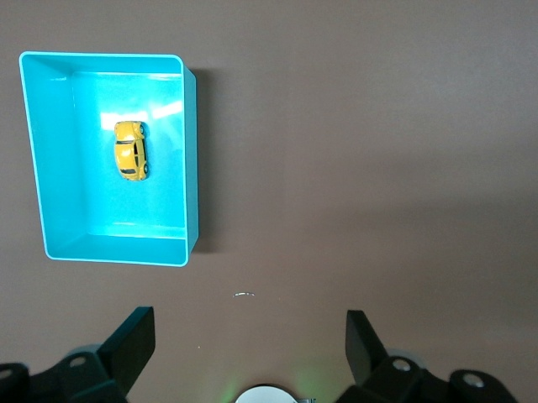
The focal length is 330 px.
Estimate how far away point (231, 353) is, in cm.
68.3
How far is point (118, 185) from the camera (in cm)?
61.0
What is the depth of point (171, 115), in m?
0.575
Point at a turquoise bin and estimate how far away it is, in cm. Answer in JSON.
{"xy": [102, 216], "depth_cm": 62.6}
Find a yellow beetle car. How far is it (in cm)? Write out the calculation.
Pixel: (129, 147)
Edge pixels: (128, 121), (132, 179)
Size in pixels = √((132 - 128)² + (179 - 121)²) = 58 px
Real size ≈ 10.2 cm
Distance from the camera = focal length × real size / size in pixels = 330 × 10.2 / 58 = 58.0 cm
